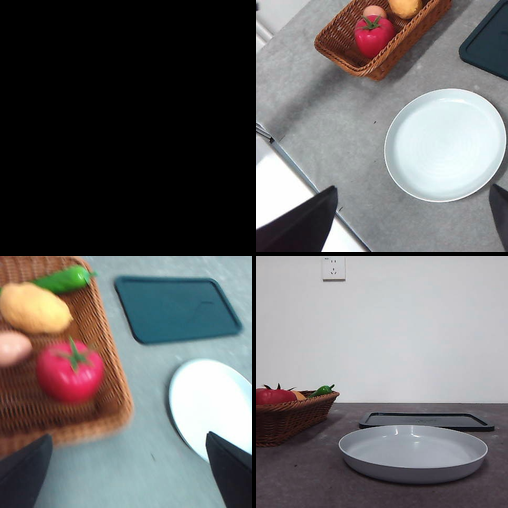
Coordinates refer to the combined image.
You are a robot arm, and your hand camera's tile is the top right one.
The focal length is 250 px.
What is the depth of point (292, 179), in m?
0.465
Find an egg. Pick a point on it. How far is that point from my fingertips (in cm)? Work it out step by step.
Where the fingertips would meet: at (415, 193), depth ~ 12.3 cm
Egg: at (375, 11), depth ~ 52.7 cm
Forward = object depth - fingertip depth = 52.7 - 12.3 = 40.4 cm
Right of the fingertips ~ -8.2 cm
Down from the fingertips ~ -28.4 cm
Total distance = sqrt(forward**2 + right**2 + down**2) = sqrt(40.4**2 + (-8.2)**2 + (-28.4)**2) = 50.1 cm
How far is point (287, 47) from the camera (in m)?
0.674
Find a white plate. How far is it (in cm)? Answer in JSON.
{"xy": [445, 144], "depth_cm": 38.8}
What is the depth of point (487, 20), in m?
0.467
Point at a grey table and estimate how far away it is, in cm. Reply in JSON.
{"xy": [330, 106], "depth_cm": 51.8}
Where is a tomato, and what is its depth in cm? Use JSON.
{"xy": [373, 34], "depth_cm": 46.5}
